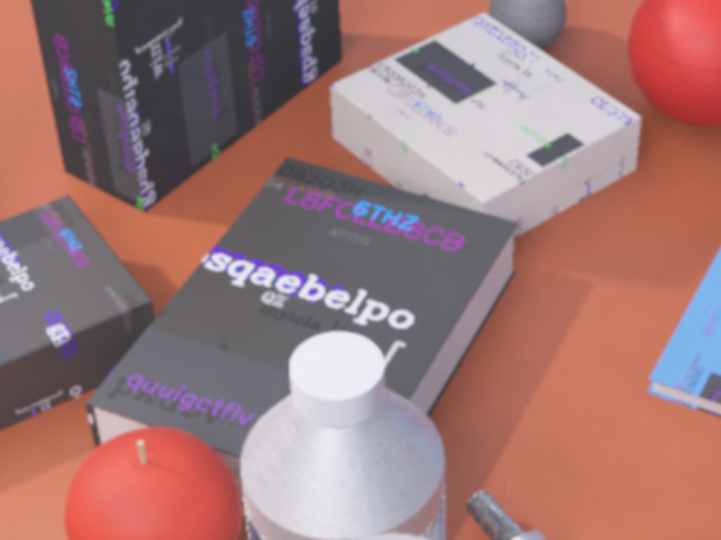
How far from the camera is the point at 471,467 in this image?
690 millimetres

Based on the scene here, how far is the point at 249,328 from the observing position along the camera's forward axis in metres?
0.711

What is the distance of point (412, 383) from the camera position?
2.243 feet

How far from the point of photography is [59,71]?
2.595 ft

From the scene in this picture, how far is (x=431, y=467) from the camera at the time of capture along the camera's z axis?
550mm

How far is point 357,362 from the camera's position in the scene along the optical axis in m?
0.530

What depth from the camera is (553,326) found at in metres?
0.749
